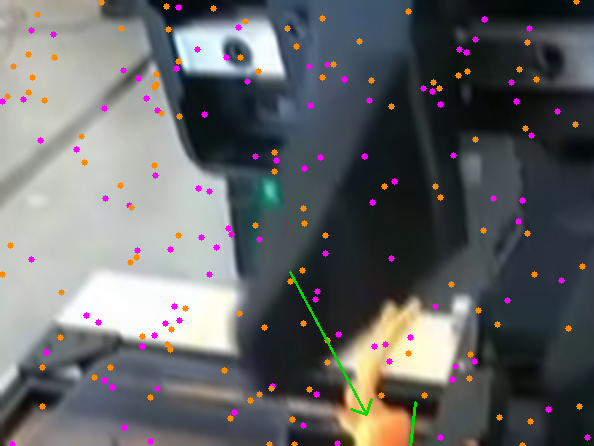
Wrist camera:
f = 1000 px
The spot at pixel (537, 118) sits 0.18 meters from the camera.
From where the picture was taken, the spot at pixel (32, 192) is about 3.04 meters away.
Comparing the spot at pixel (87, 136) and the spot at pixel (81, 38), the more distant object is the spot at pixel (81, 38).
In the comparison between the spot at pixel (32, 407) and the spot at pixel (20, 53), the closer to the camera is the spot at pixel (32, 407).
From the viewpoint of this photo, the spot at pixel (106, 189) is 3.03 meters away.
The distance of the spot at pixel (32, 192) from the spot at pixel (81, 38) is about 1.40 meters.
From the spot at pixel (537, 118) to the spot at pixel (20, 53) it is 4.15 meters.
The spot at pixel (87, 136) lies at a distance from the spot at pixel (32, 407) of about 2.72 meters.
